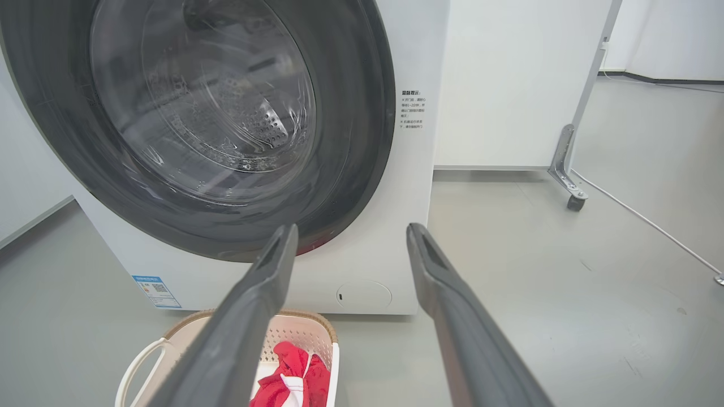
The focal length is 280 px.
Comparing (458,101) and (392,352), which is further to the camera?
(458,101)

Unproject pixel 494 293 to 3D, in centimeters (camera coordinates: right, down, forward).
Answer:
(30.1, 15.7, 63.5)

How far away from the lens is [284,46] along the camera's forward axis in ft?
1.152

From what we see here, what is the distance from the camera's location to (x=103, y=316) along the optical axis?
665 millimetres

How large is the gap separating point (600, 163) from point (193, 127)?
1419 millimetres

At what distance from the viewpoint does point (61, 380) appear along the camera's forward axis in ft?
1.739

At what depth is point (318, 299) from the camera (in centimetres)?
56.2

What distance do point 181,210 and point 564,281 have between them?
0.811 meters

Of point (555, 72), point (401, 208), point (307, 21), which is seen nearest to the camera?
point (307, 21)

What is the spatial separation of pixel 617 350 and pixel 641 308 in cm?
14.7

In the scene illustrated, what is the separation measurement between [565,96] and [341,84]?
905mm

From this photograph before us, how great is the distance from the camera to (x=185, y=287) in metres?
0.560

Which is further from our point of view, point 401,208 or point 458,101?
point 458,101

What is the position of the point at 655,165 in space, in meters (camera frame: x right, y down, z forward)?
(1.163, -0.231, 1.062)

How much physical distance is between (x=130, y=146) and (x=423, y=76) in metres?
0.438

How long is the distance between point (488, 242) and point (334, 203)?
1.813 feet

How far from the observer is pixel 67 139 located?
38.0 cm

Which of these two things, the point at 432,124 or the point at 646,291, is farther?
the point at 646,291

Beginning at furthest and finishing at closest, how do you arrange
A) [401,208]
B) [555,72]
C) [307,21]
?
[555,72], [401,208], [307,21]

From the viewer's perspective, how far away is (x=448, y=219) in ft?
2.967

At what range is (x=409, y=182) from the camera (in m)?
0.421

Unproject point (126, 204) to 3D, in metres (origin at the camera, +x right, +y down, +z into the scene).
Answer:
(-0.378, -0.032, 0.440)

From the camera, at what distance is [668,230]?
749 millimetres
